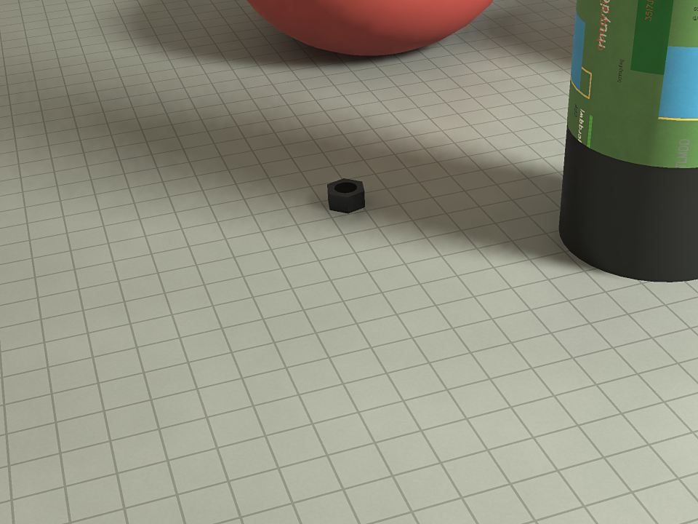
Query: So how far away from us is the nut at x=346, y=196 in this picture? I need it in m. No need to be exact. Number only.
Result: 0.36
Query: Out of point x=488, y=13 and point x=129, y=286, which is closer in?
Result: point x=129, y=286
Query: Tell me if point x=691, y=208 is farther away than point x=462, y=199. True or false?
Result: false
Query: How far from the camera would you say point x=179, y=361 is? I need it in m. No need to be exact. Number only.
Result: 0.30
